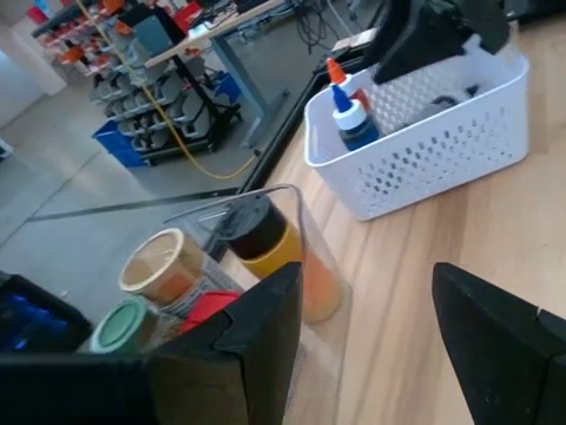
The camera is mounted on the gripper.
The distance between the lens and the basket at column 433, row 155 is 13 inches.
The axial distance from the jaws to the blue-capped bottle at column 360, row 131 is 10 inches.
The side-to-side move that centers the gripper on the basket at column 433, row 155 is 3 inches to the right.
